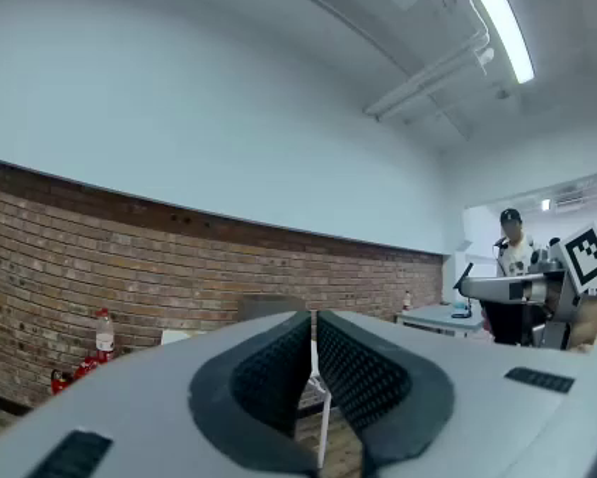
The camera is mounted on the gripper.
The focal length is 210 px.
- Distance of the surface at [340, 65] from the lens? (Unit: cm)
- ~171.2 centimeters
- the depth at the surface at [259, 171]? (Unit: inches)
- ~50.6 inches
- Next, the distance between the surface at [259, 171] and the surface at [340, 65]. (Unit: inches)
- ~60.6 inches
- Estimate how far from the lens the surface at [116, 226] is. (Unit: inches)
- ~38.6 inches
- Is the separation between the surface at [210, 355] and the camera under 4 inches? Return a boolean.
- true
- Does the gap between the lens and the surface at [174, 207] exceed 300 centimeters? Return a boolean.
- false
